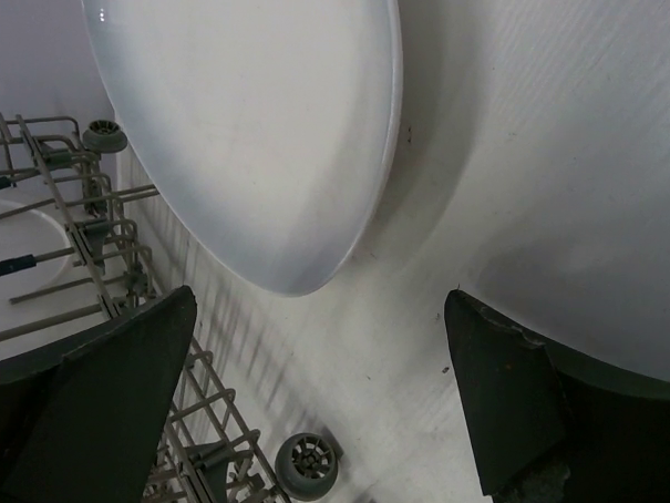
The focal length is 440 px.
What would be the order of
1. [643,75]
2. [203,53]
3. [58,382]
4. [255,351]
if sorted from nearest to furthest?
1. [58,382]
2. [643,75]
3. [203,53]
4. [255,351]

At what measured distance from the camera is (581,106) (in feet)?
0.371

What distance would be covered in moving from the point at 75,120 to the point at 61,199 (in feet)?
0.400

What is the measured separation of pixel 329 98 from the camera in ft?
0.607

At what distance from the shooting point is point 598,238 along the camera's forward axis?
117mm

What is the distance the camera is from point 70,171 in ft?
1.255

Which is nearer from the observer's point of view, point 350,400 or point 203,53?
point 350,400

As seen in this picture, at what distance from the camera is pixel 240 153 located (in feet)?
0.810

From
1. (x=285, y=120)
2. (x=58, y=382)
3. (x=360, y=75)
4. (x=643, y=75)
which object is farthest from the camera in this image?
(x=285, y=120)

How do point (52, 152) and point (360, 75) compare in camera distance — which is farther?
point (52, 152)

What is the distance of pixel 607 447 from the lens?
2.45 inches

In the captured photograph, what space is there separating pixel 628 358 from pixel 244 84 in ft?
0.684

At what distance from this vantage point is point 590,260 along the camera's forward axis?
0.120 meters

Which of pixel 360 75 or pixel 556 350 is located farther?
pixel 360 75

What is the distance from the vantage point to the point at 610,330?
12.0 centimetres

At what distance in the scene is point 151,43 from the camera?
317mm

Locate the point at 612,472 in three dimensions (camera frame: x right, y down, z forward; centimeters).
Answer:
(4.1, 3.3, 6.3)

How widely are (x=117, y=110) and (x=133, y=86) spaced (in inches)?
0.81

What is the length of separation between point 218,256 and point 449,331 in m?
0.133

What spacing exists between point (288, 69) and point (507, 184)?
0.119 metres

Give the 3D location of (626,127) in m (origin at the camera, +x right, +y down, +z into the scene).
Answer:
(0.073, -0.031, 0.107)

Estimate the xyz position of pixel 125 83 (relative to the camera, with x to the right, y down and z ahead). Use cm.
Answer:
(-15.4, -12.3, 31.7)

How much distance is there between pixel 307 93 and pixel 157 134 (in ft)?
0.492
